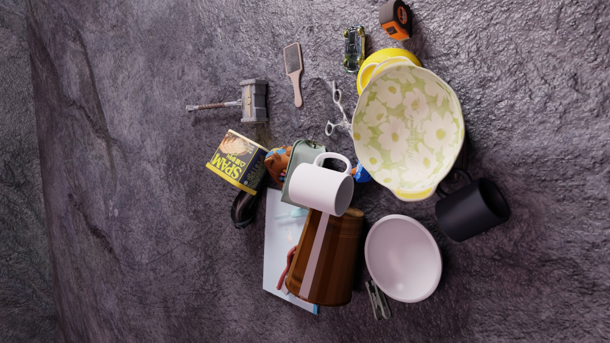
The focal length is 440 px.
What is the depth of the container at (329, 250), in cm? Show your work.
Edge pixels: (349, 207), (333, 306)
Physical span: about 19.2 cm
Apparent span = sqrt((349 - 333)^2 + (306 - 207)^2) = 100 px
Depth = focal length * physical span / apparent span = 440 * 19.2 / 100 = 84.5 cm
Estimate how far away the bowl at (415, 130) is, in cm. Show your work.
Edge pixels: (406, 61), (406, 201)
Physical span: about 21.6 cm
Apparent span = 201 - 61 = 140 px
Depth = focal length * physical span / apparent span = 440 * 21.6 / 140 = 67.9 cm
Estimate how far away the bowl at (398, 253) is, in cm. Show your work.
Edge pixels: (403, 215), (403, 302)
Physical span: about 15.0 cm
Apparent span = 302 - 215 = 87 px
Depth = focal length * physical span / apparent span = 440 * 15.0 / 87 = 75.9 cm
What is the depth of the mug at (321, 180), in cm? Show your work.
Edge pixels: (288, 185), (354, 185)
Physical span: about 11.6 cm
Apparent span = 354 - 288 = 66 px
Depth = focal length * physical span / apparent span = 440 * 11.6 / 66 = 77.3 cm
